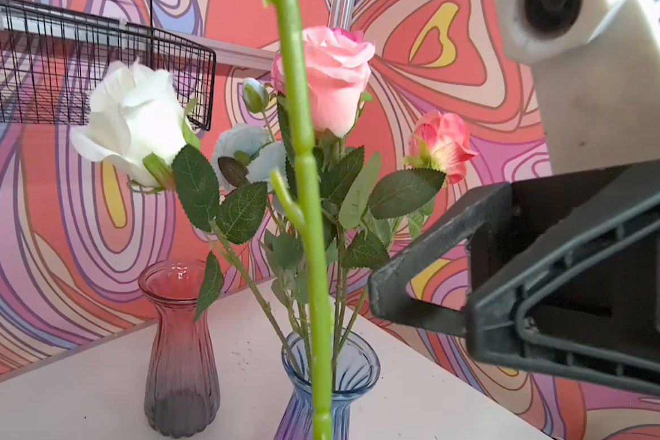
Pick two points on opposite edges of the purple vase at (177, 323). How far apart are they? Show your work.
Physical size ≈ 22.4 cm
Endpoints: (175, 260), (183, 436)
Size in pixels = √((183 − 175)² + (436 − 260)²) = 176 px
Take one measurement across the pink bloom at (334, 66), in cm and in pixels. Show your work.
Physical size ≈ 6.2 cm
Endpoints: (323, 129), (341, 29)
Size in pixels = √((341 − 323)² + (129 − 29)²) = 102 px
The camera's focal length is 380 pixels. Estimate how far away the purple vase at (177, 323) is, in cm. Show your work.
Depth = focal length × physical size ÷ size in pixels = 380 × 22.4 ÷ 176 = 48.4 cm
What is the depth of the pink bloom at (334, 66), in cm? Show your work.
Depth = focal length × physical size ÷ size in pixels = 380 × 6.2 ÷ 102 = 23.1 cm
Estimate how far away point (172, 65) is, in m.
0.61
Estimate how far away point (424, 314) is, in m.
0.14
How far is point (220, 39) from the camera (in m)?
0.65
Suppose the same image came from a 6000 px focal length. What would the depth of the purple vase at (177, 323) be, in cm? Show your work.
Depth = focal length × physical size ÷ size in pixels = 6000 × 22.4 ÷ 176 = 763.6 cm
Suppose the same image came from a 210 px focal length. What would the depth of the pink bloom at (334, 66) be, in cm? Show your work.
Depth = focal length × physical size ÷ size in pixels = 210 × 6.2 ÷ 102 = 12.8 cm
